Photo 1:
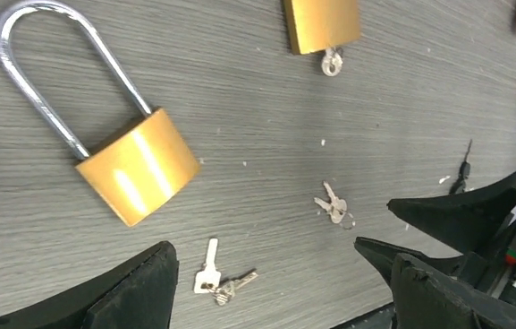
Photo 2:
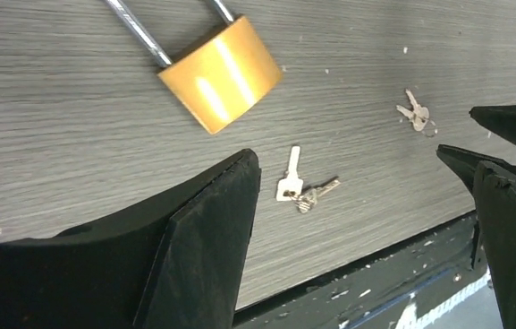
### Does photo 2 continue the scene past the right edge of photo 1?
No.

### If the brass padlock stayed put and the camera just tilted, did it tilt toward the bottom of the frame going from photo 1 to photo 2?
Yes.

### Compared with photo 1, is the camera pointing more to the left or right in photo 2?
Left.

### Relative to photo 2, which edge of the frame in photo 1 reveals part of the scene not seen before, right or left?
Right.

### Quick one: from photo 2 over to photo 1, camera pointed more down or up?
Up.

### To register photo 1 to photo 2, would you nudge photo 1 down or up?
Up.

